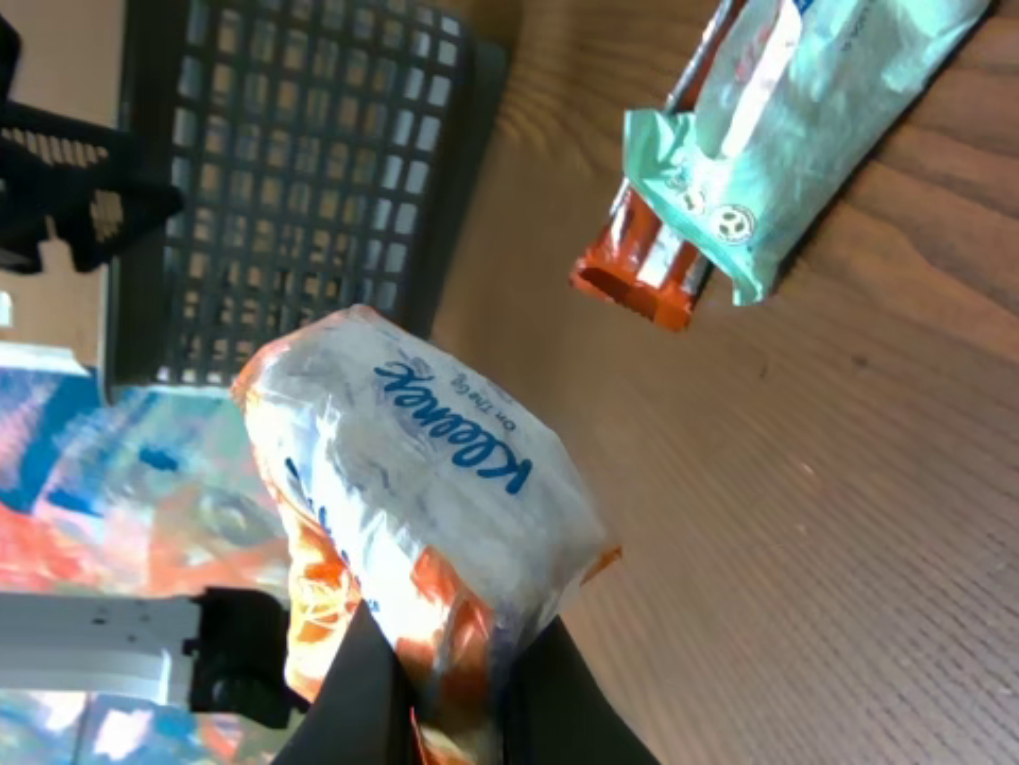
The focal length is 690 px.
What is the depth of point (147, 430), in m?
1.045
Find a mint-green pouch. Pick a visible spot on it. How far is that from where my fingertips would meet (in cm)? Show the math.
Where the fingertips would meet: at (436, 632), depth ≈ 9.5 cm
Mint-green pouch: at (737, 166), depth ≈ 20.3 cm
Ahead = object depth − fingertip depth = 20.3 − 9.5 = 10.8 cm
Right of the fingertips ≈ 8.9 cm
Down from the fingertips ≈ -9.8 cm
Distance = √(ahead² + right² + down²) = √(10.8² + 8.9² + (-9.8)²) = 17.1 cm
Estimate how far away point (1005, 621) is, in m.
0.149
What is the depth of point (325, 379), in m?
0.092
